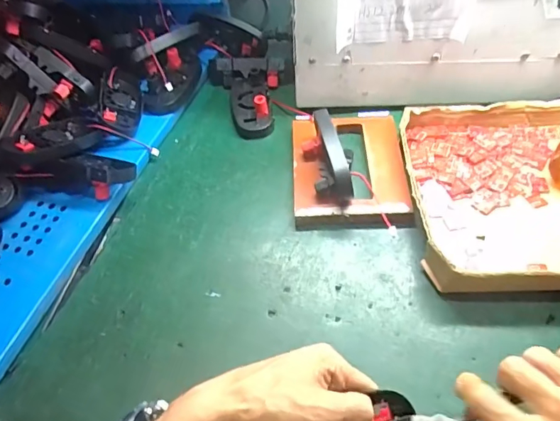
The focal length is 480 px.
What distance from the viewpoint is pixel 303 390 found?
30.4 cm

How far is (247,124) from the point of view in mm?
584

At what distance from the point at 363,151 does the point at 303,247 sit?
14.2 centimetres

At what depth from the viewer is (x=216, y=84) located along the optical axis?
64.8 cm

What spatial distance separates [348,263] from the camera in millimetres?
468

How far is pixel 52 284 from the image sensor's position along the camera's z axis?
458mm

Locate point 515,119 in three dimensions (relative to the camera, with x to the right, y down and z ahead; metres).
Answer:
(0.274, -0.106, 0.559)

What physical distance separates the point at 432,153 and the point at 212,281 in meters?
0.275

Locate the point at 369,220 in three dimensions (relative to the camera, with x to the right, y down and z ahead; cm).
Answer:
(9.1, 1.0, 49.2)

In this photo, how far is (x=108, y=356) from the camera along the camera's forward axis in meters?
0.426

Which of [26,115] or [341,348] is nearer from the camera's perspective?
[341,348]

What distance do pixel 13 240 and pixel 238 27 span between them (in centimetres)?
38.8

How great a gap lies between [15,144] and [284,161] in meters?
0.289

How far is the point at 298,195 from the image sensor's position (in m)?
0.510

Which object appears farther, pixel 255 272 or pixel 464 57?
pixel 464 57

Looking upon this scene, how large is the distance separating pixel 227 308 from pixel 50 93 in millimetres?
342

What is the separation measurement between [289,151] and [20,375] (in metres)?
0.350

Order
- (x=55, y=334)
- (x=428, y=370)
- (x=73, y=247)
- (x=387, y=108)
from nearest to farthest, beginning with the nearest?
1. (x=428, y=370)
2. (x=55, y=334)
3. (x=73, y=247)
4. (x=387, y=108)

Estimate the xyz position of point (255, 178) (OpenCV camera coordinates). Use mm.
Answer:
(-28, -37, 549)

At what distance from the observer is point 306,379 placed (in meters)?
0.322

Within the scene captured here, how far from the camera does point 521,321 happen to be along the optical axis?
427 mm

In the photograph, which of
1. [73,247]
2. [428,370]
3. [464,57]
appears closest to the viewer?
[428,370]

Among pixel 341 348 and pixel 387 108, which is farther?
pixel 387 108
